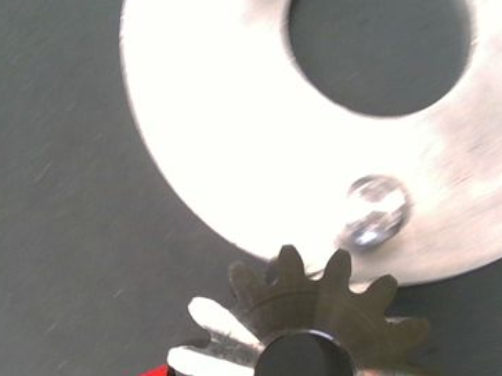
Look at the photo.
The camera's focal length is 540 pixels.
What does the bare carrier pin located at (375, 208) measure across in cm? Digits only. 1.6
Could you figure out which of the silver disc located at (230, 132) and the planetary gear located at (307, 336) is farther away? silver disc
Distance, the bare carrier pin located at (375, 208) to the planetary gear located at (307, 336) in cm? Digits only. 6.4
